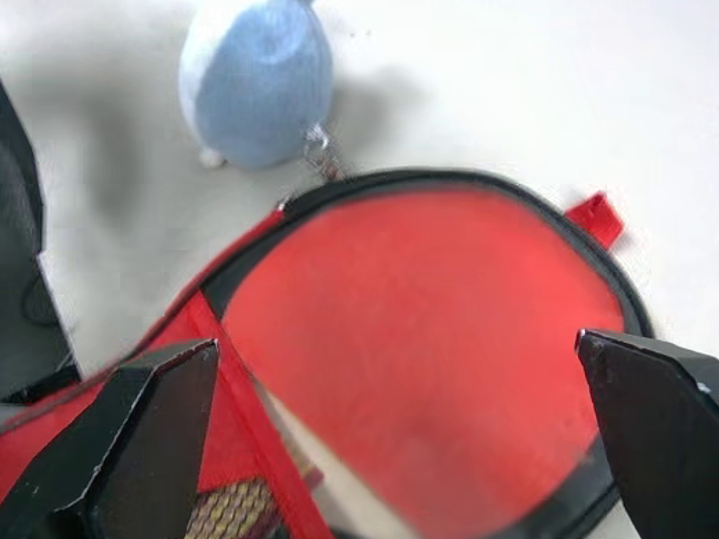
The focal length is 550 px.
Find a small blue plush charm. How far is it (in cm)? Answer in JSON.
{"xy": [256, 73], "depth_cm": 23.3}
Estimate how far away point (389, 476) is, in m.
0.187
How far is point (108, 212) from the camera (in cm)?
27.1
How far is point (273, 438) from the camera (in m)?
0.194
